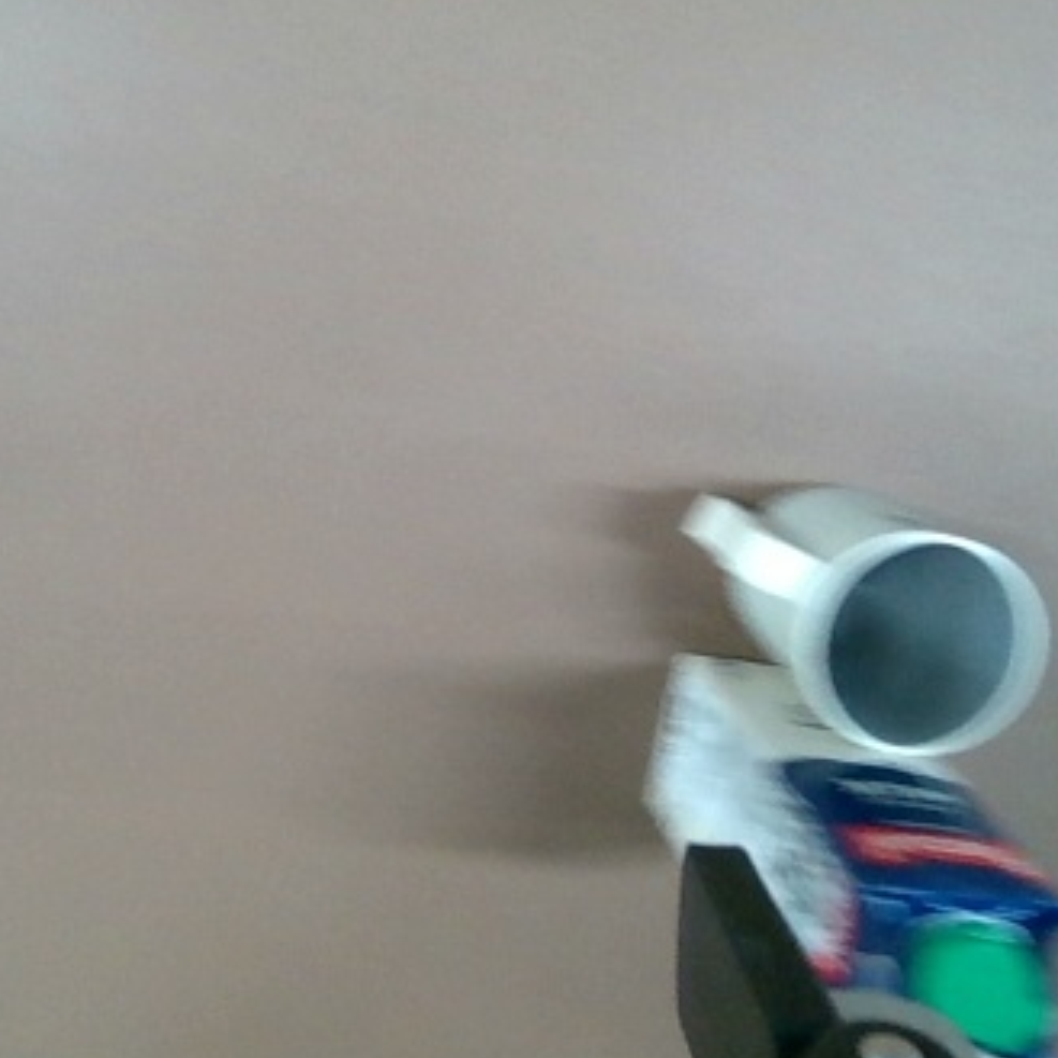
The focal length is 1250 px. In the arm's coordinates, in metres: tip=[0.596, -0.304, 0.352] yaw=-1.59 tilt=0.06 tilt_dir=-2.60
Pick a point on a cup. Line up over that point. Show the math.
Cup: at (902, 683)
Spot straight below the gripper: (341, 476)
Error right in the image ≈ 0.216 m
Error up in the image ≈ -0.078 m
Image right, in the arm's axes = (cos(yaw), sin(yaw)) = (cos(-1.59), sin(-1.59)) = (-0.019, -1.000)
Image up, in the arm's axes = (-sin(yaw), cos(yaw)) = (1.000, -0.019)
Move = error right × image right + error up × image up = 0.216 × (-0.019, -1.000) + (-0.078) × (1.000, -0.019) = (-0.082, -0.215) m
New position = tip + move = (0.596, -0.304) + (-0.082, -0.215) = (0.514, -0.519) m
Length of the move = √((-0.082)² + (-0.215)²) = 0.230 m
Lined up to begin with (within 0.02 m)? 0.230 ≥ 0.02, so no
